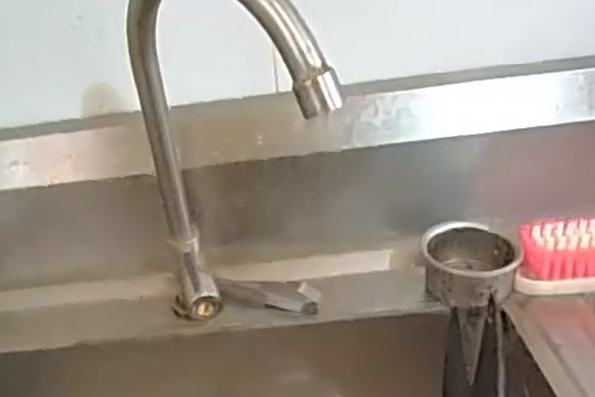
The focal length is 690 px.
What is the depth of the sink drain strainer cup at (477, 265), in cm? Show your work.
Edge pixels: (422, 261), (522, 261)
Physical span ≈ 8.0 cm
Span in the image = 522 - 422 = 100 px
Depth = focal length * physical span / span in the image = 690 * 8.0 / 100 = 55.2 cm
